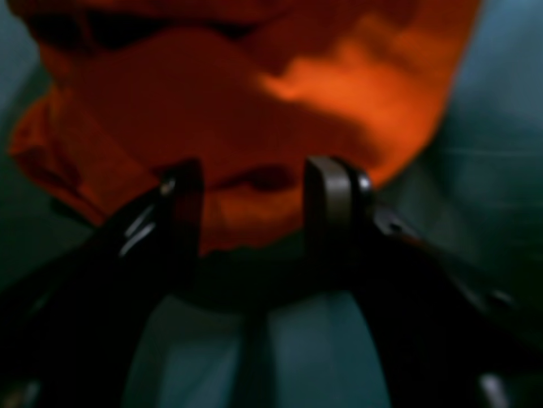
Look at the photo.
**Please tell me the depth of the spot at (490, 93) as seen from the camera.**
20.3 cm

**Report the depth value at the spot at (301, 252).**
15.4 cm

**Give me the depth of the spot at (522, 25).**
22.5 cm

